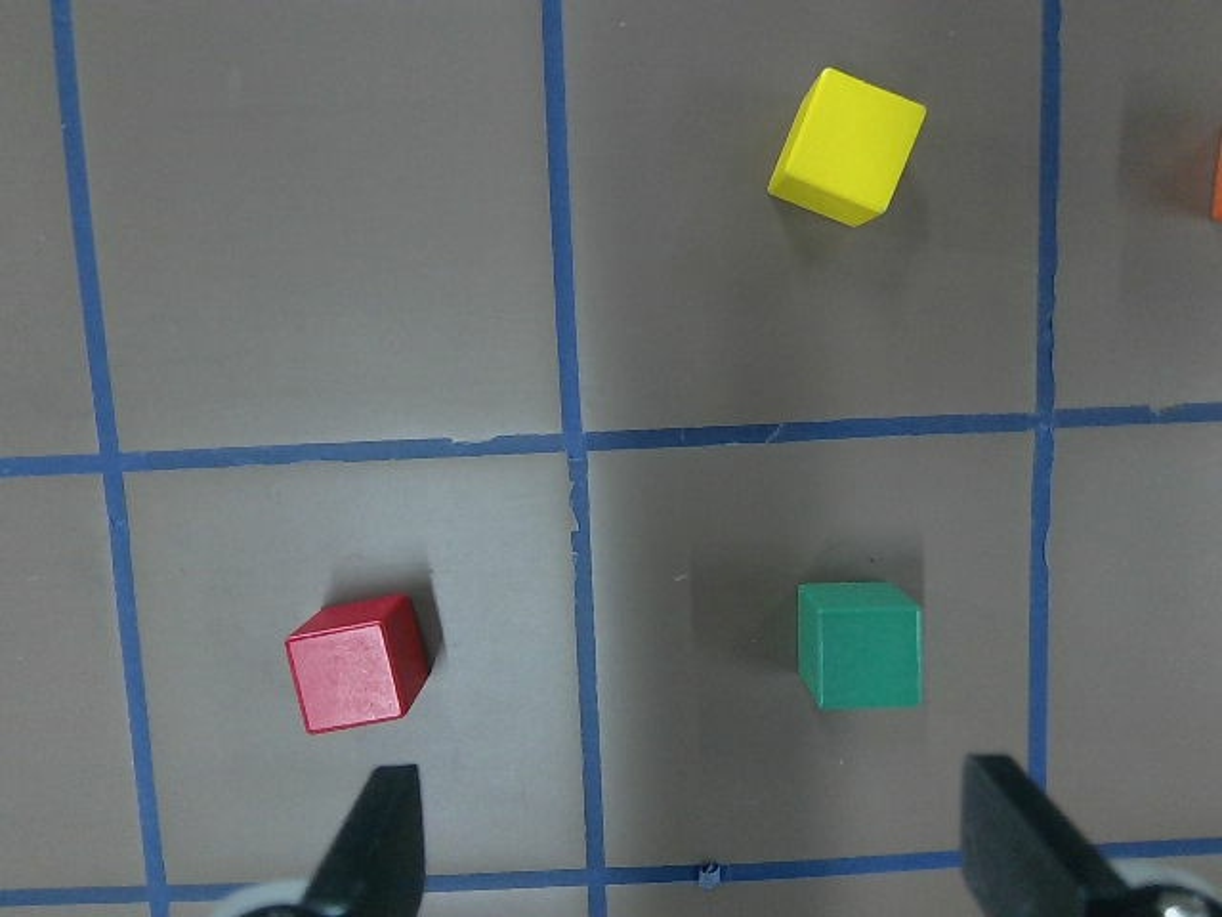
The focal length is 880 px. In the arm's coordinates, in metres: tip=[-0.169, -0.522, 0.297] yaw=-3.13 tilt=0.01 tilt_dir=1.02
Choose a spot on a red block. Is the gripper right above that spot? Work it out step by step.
Red block: pixel (358, 660)
Going straight down, the gripper lands at: (642, 507)
Offset right in the picture: about -0.137 m
Offset up in the picture: about -0.063 m
Picture right, in the arm's axes = (cos(yaw), sin(yaw)) = (cos(-3.13), sin(-3.13)) = (-1.000, -0.012)
Picture up, in the arm's axes = (-sin(yaw), cos(yaw)) = (0.012, -1.000)
Move = offset right * picture right + offset up * picture up = -0.137 * (-1.000, -0.012) + (-0.063) * (0.012, -1.000) = (0.136, 0.065) m
Goal = tip + move = (-0.169, -0.522) + (0.136, 0.065) = (-0.033, -0.457) m
Length of the move = sqrt(0.136^2 + 0.065^2) = 0.151 m
Lined up (within 0.02 m)? 0.151 >= 0.02, so no
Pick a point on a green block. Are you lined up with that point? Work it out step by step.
Green block: pixel (860, 629)
Going straight down, the gripper lands at: (642, 507)
Offset right in the picture: about 0.103 m
Offset up in the picture: about -0.053 m
Picture right, in the arm's axes = (cos(yaw), sin(yaw)) = (cos(-3.13), sin(-3.13)) = (-1.000, -0.012)
Picture up, in the arm's axes = (-sin(yaw), cos(yaw)) = (0.012, -1.000)
Move = offset right * picture right + offset up * picture up = 0.103 * (-1.000, -0.012) + (-0.053) * (0.012, -1.000) = (-0.104, 0.052) m
Goal = tip + move = (-0.169, -0.522) + (-0.104, 0.052) = (-0.273, -0.470) m
Length of the move = sqrt((-0.104)^2 + 0.052^2) = 0.116 m
Lined up (within 0.02 m)? 0.116 >= 0.02, so no
